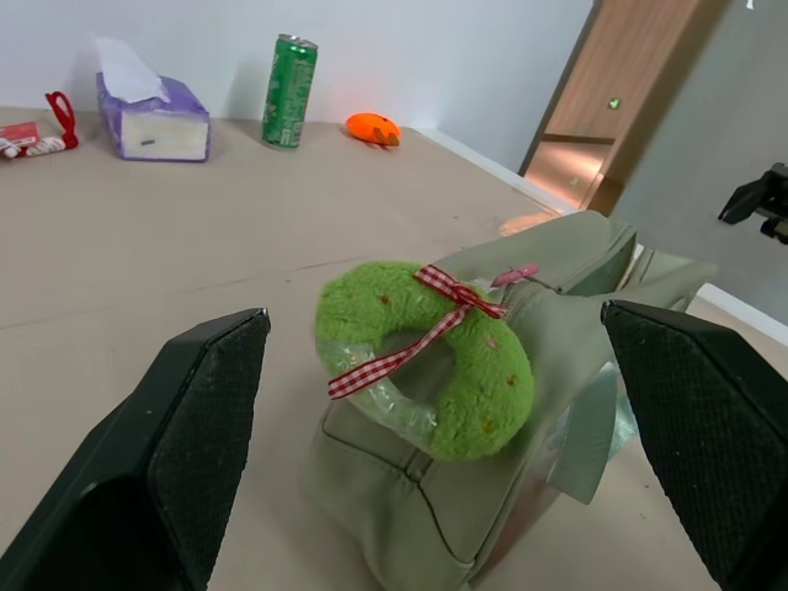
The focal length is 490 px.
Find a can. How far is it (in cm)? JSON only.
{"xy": [289, 90], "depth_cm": 62.7}
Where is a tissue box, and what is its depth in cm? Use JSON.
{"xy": [152, 121], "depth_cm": 50.6}
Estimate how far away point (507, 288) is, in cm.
19.6
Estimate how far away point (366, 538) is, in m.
0.23
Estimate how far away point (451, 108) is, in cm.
103.4
